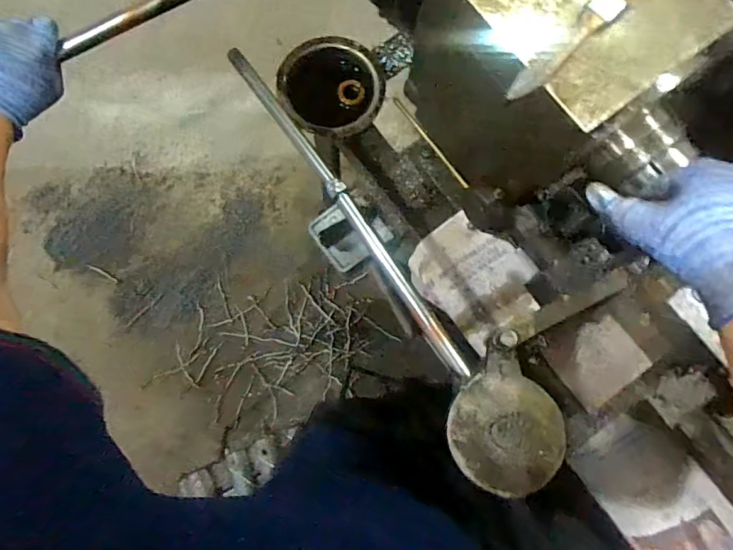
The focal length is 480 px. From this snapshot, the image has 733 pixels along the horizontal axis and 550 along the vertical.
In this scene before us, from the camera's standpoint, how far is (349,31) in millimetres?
1898

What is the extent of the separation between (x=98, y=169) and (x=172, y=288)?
0.49 meters

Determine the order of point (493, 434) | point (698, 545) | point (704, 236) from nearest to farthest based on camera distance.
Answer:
point (704, 236) < point (493, 434) < point (698, 545)

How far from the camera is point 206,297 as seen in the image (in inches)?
52.55

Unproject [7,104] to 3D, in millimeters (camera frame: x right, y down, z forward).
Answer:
(-322, -152, 414)

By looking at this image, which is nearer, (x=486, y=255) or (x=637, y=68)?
(x=637, y=68)

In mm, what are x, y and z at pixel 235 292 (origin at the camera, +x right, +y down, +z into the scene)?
(-374, 51, 1352)

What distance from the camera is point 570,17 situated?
0.35 metres

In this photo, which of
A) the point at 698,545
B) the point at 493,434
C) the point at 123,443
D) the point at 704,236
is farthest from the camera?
the point at 123,443

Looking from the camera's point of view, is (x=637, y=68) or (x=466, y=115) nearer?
(x=637, y=68)

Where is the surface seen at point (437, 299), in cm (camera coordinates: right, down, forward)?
(9.5, 3.3, 65.5)

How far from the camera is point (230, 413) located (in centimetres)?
128.1

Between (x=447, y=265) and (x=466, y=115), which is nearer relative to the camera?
(x=466, y=115)

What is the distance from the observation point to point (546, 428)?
42.3cm

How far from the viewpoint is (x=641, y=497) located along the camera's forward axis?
56.5cm

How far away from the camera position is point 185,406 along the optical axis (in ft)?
4.11

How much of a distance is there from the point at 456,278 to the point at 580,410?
0.749 ft

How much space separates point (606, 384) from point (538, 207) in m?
0.18

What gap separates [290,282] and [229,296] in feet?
0.58

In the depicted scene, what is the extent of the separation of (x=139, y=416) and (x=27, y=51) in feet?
3.31

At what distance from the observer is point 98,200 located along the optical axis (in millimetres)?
1511

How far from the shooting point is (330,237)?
65.7 centimetres

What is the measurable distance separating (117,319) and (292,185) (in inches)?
24.69
